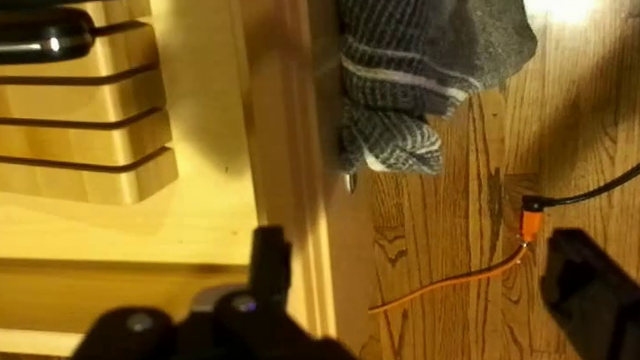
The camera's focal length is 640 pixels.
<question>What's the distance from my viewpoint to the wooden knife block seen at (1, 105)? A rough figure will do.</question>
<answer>That's 35 cm.</answer>
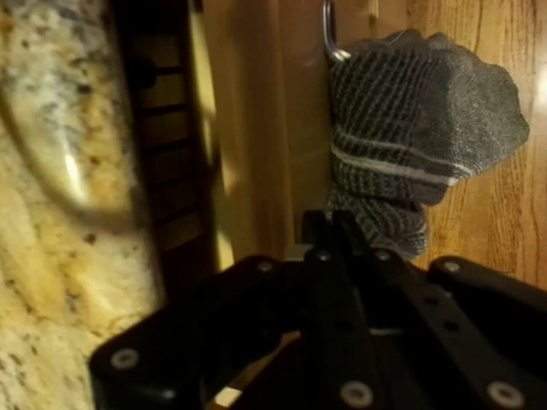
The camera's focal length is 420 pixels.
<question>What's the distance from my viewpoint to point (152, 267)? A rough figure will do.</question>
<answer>That's 14 cm.</answer>
